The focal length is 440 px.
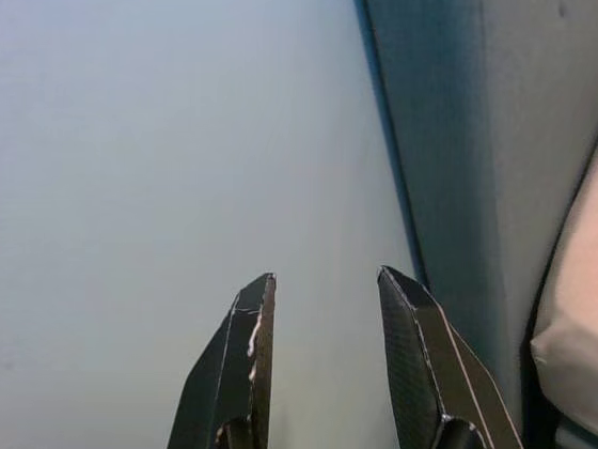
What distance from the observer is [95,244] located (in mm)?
190

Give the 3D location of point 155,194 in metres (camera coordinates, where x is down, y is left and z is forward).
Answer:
(-0.015, 0.068, 0.207)

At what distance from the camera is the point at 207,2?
20.8 cm

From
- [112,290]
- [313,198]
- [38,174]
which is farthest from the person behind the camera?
[313,198]

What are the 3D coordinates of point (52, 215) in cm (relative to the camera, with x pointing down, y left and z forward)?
(-0.4, 9.9, 17.4)

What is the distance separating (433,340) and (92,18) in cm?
17.3

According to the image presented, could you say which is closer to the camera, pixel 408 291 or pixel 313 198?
pixel 408 291

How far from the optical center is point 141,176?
200mm

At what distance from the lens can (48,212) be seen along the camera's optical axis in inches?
6.80

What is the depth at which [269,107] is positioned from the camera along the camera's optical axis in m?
0.255

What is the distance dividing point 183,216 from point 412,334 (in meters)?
0.163

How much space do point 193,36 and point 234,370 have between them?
0.177 meters

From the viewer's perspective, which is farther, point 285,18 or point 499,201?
point 499,201

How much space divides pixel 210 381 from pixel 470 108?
29.4 centimetres

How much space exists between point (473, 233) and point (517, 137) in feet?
0.288

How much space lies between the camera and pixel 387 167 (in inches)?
14.72

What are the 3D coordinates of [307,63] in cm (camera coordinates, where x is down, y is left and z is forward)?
(-10.1, -0.5, 27.4)

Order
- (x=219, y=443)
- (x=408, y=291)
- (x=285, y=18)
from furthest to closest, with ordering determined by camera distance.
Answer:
(x=285, y=18) > (x=408, y=291) > (x=219, y=443)

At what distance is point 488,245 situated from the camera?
1.261ft

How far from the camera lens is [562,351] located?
0.461 m

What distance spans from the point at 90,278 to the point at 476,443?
0.173 m

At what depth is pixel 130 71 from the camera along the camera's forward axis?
7.33 inches

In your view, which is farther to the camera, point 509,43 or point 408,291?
point 509,43
